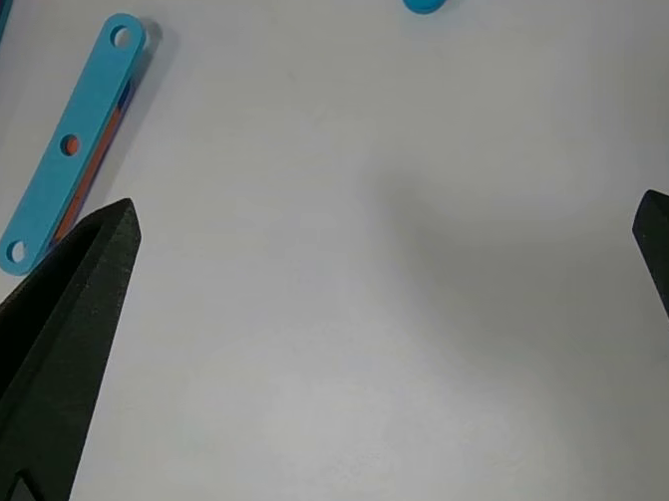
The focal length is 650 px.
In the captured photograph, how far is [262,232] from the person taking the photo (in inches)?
10.16

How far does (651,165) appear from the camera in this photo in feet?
0.738

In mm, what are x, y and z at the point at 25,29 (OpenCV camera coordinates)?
(-141, -101, 295)

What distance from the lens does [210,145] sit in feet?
0.876

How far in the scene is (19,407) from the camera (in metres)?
0.077

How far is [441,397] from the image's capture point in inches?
9.25

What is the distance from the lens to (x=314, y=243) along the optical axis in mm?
252

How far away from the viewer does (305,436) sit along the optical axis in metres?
0.246

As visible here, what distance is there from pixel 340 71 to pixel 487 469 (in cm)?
15.9

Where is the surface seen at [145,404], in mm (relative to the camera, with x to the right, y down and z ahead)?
(-77, 63, 264)

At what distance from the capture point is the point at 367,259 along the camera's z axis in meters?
0.246

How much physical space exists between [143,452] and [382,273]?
121 millimetres

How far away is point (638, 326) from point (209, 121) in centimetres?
18.1

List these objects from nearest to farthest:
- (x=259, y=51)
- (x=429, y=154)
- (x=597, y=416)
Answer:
(x=597, y=416) → (x=429, y=154) → (x=259, y=51)

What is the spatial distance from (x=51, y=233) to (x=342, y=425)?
14.4cm

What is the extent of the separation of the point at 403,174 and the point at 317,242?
1.65 inches

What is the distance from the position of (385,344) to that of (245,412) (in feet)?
0.202

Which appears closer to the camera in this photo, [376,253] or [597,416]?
[597,416]

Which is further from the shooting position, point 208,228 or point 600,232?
point 208,228

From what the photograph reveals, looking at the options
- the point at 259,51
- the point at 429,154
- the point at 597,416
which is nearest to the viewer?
the point at 597,416

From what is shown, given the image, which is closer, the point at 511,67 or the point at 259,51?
the point at 511,67

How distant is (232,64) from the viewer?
0.268 m

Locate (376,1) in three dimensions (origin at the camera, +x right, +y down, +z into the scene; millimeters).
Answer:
(17, -98, 255)
